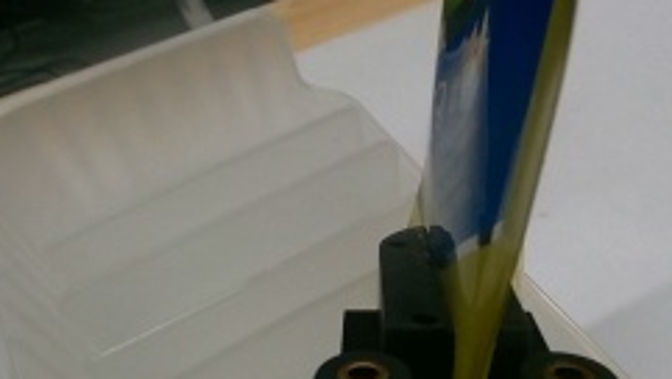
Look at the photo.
[request] How far is it from the spot at pixel (667,135) over to the translucent plastic bin located at (157,190)?
A. 40.9 cm
B. 24.4 cm
C. 8.8 cm
D. 14.6 cm
[reply] B
[request] How far is it from the spot at pixel (4,238) over to the spot at pixel (648,333)?
A. 12.2 cm
B. 6.4 cm
C. 23.1 cm
[reply] C
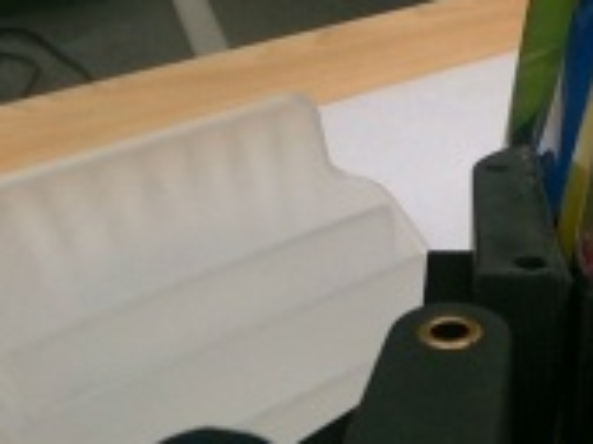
[request] How far is it from the spot at pixel (407,47) over to the spot at pixel (322,255)?
A. 34.0 cm
B. 23.8 cm
C. 48.5 cm
[reply] B
[request] How far is it from the spot at pixel (90,68) over to the spot at pixel (457,357)?
A. 157.0 cm
B. 329.7 cm
[reply] A
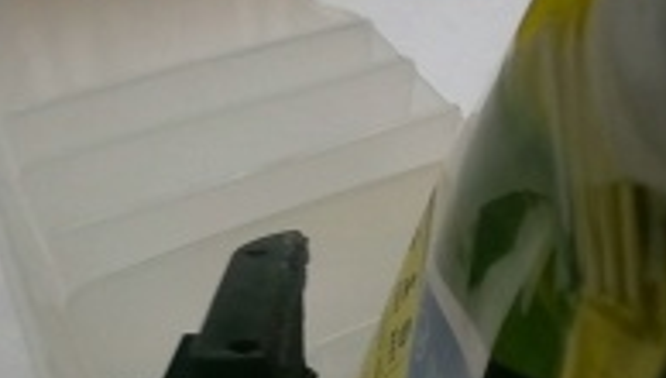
[request] How far is it from the spot at pixel (437,32) over to the spot at pixel (97,204)?
A. 77.0 cm
B. 145.5 cm
C. 21.5 cm
D. 40.7 cm
[reply] C
[request] How far is it from the spot at pixel (173,36) over to the spot at pixel (132,341)?
A. 10.9 cm
B. 2.6 cm
C. 5.4 cm
[reply] A
